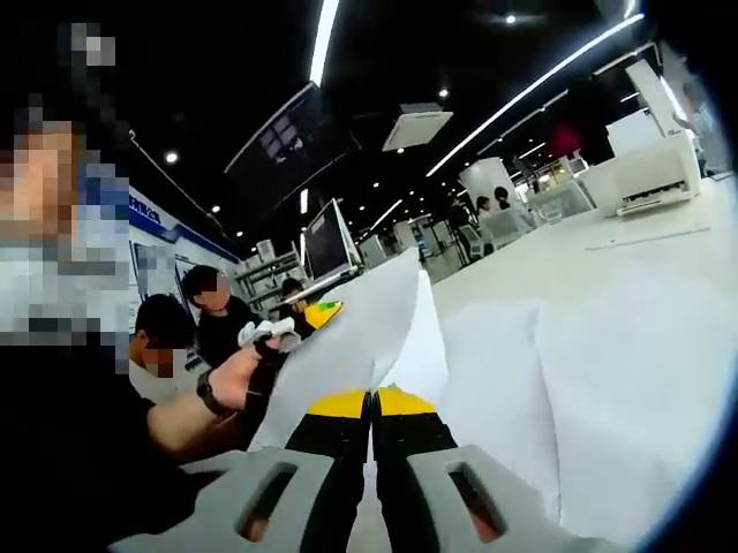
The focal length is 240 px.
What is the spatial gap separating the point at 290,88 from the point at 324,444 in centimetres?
273.1

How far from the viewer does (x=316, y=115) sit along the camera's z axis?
709mm

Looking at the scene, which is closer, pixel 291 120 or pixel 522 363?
pixel 522 363

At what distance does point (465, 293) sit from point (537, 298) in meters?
0.210

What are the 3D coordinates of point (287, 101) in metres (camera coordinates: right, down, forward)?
(-0.312, -0.679, 0.700)

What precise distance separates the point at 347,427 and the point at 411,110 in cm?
343.7

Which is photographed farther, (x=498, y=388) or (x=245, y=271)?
(x=245, y=271)

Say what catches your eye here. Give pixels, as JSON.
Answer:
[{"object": "sheet", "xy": [353, 334]}]

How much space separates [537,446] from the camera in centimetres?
8.2

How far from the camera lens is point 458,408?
15.5 cm

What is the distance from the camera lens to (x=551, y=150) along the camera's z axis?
2.009 m

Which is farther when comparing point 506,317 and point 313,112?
point 313,112

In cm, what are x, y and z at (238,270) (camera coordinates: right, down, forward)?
(-268.4, -20.5, 443.5)

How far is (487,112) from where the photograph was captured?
3.199 metres

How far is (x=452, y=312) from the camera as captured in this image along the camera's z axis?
0.389 m

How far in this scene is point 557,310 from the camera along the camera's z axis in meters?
0.209

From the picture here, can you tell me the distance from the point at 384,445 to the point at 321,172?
0.889m

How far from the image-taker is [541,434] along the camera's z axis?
0.088 metres
